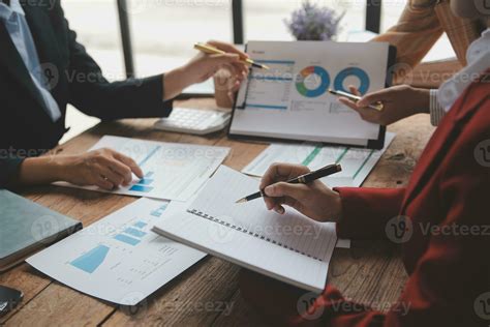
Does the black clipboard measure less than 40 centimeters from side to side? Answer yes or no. yes
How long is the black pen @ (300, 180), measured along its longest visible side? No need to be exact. 14 centimeters
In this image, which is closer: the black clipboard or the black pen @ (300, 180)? the black pen
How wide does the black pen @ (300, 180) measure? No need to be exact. 1 centimeter
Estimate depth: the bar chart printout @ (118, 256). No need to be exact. 97 centimeters
